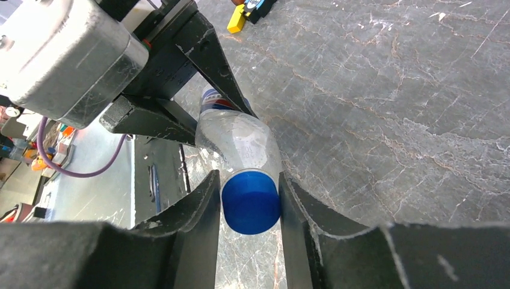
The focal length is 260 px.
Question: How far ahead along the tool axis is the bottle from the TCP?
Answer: roughly 23 mm

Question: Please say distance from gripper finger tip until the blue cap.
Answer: roughly 27 mm

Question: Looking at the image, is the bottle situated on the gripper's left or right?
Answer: left

